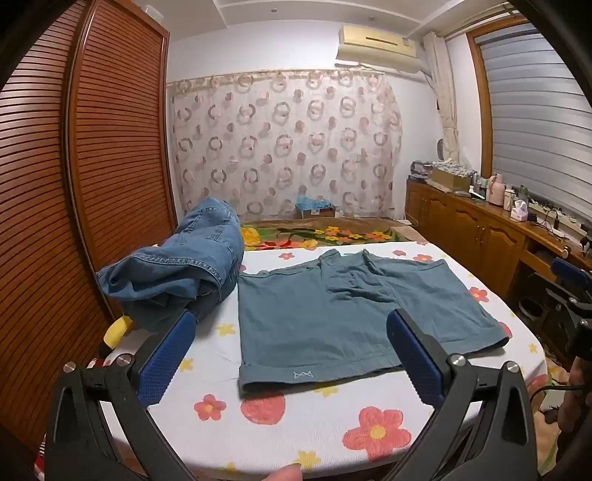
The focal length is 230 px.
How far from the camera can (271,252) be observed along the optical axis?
21.10 inches

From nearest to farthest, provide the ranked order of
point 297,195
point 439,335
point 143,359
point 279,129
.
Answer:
1. point 143,359
2. point 439,335
3. point 279,129
4. point 297,195

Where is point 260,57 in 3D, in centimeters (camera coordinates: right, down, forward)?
(-27.4, -178.2, 157.1)

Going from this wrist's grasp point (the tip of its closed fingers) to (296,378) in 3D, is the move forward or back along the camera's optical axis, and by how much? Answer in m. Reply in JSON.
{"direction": "forward", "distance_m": 0.088}

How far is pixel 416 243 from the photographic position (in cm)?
54.6

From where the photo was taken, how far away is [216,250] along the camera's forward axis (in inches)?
11.98

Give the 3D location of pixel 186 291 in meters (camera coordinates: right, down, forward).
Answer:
(-0.129, 0.052, 0.263)

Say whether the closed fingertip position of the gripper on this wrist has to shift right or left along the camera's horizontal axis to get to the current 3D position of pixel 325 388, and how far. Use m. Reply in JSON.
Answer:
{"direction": "right", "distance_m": 0.038}

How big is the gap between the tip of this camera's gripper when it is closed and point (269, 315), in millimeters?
207

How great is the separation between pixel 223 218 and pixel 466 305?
0.458 meters

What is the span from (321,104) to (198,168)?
1.305 metres

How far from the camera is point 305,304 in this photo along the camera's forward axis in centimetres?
34.7

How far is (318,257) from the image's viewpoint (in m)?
0.499

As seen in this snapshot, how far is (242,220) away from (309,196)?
26.81 inches

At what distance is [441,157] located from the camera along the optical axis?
179.3 cm

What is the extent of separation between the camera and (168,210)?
3.897 feet

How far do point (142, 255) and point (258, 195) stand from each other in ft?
6.287

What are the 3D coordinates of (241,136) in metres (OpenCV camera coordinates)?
(-0.440, -1.030, 1.881)

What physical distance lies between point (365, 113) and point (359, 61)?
1.817 feet

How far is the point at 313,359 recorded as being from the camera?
0.249m

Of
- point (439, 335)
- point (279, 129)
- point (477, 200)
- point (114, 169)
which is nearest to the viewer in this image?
point (439, 335)

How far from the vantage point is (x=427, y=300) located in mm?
318

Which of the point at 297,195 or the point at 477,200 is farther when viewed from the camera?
the point at 297,195

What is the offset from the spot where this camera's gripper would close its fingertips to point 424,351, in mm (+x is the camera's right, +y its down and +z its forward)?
(51, 4, -60)

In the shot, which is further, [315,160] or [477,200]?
[315,160]

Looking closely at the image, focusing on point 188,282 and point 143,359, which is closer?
point 143,359

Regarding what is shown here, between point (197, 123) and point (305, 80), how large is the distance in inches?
42.45
